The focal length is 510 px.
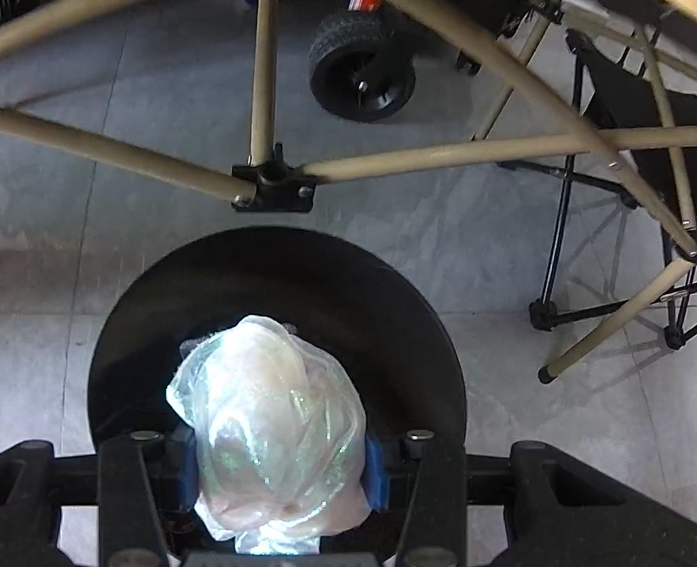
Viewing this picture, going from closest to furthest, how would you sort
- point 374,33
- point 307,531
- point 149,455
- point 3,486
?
1. point 3,486
2. point 149,455
3. point 307,531
4. point 374,33

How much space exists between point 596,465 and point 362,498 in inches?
24.84

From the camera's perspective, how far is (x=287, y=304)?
0.392m

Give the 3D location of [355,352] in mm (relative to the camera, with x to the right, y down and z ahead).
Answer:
(6, 54, 402)

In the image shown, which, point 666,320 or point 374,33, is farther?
point 666,320

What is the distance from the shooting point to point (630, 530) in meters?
0.062

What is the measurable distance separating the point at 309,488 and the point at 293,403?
0.021m

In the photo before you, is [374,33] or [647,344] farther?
[647,344]

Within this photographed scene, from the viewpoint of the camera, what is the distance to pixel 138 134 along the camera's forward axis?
27.29 inches

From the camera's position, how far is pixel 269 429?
0.363ft

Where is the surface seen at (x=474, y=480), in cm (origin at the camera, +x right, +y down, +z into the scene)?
(2.6, 3.9, 9.5)

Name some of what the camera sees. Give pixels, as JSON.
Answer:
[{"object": "crumpled clear plastic bag", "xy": [275, 433]}]

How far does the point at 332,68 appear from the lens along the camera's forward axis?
737mm

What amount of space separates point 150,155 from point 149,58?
2.228 feet

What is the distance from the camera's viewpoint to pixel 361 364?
40.0 centimetres

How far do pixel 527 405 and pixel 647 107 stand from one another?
0.457m

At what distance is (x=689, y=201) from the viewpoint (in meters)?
0.413

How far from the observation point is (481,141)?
11.54 inches
